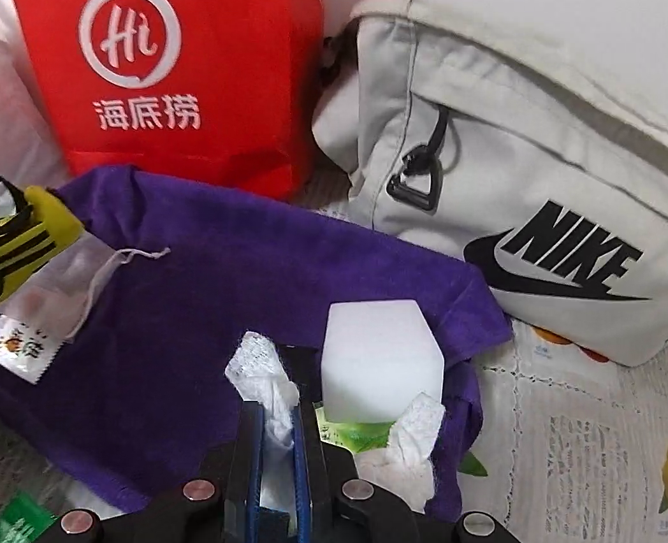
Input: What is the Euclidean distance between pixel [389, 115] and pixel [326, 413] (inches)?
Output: I'd say 7.1 in.
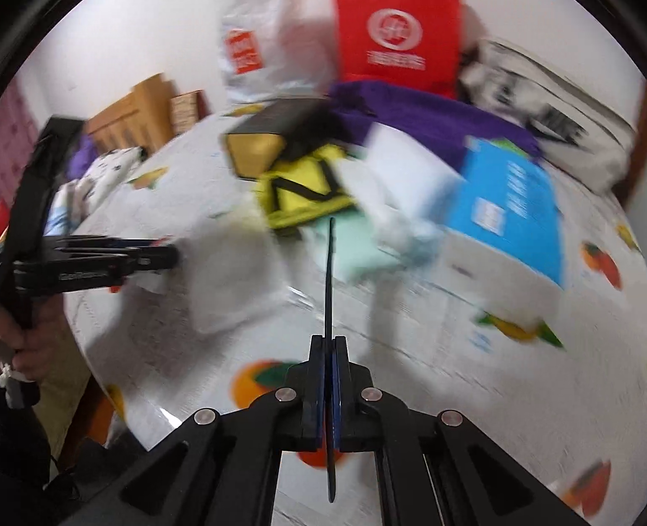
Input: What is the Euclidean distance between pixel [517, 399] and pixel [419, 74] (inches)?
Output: I'd say 19.5 in.
